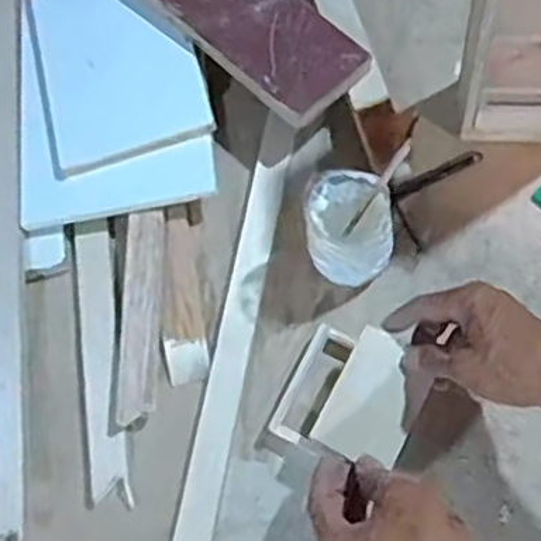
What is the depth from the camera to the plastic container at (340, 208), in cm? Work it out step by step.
Edges: (348, 169), (348, 288)
Physical size parallel to the image plane ~ 9.3 cm
Size in the image = 288 - 169 = 119 px
Focal length ~ 820 px
Distance = focal length * physical size / size in the image = 820 * 9.3 / 119 = 64.1 cm
